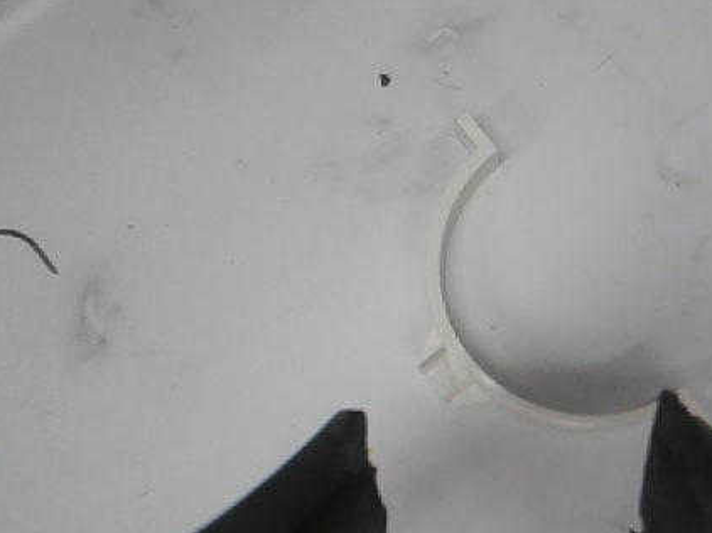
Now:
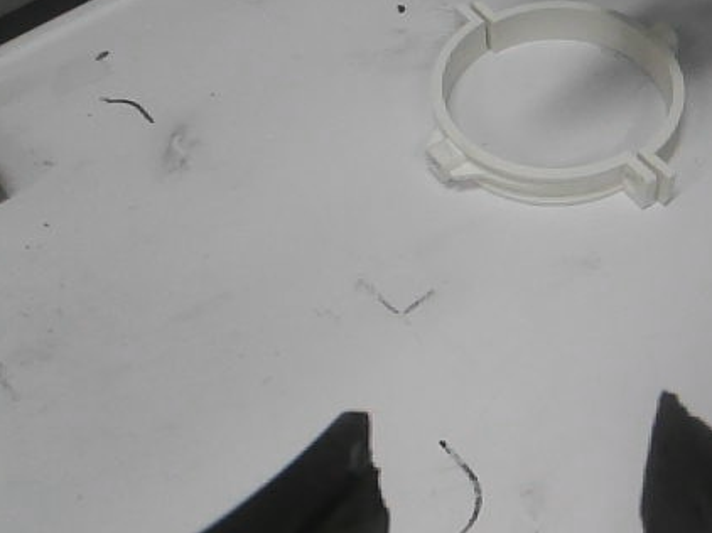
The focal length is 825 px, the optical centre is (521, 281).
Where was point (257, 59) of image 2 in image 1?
[187, 165]
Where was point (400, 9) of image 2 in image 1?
[383, 80]
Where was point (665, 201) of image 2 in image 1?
out of view
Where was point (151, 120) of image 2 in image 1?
[52, 269]
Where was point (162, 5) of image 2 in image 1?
[46, 54]
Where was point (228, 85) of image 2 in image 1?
[151, 210]
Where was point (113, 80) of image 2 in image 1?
out of view
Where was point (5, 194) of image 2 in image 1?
out of view
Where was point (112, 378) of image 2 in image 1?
out of view
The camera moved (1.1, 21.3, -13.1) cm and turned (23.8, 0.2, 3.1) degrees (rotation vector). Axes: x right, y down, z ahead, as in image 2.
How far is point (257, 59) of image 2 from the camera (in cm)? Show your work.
Match in image 1: (187, 165)
Lens distortion: small
Corrected for the turn = (187, 165) rotated by (-23.8, -0.2, -3.1) degrees = (176, 534)
Shift in y = 534 − 59 = 475 px
Pixels from centre = 534 − 281 = 253 px
Depth = (focal length × move down − pixels from centre × move ahead) / shift = (825 × 21.3 − 253 × (-13.1)) / 475 = (17572.5 − (-3314.3)) / 475 = 20886.8 / 475 = 44.0 cm
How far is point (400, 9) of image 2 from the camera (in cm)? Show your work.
Match in image 1: (383, 80)
Lens distortion: small
Corrected for the turn = (383, 80) rotated by (-23.8, -0.2, -3.1) degrees = (380, 436)
Shift in y = 436 − 9 = 427 px
Pixels from centre = 436 − 281 = 155 px
Depth = (focal length × move down − pixels from centre × move ahead) / shift = (825 × 21.3 − 155 × (-13.1)) / 427 = (17572.5 − (-2030.5)) / 427 = 19603 / 427 = 45.9 cm
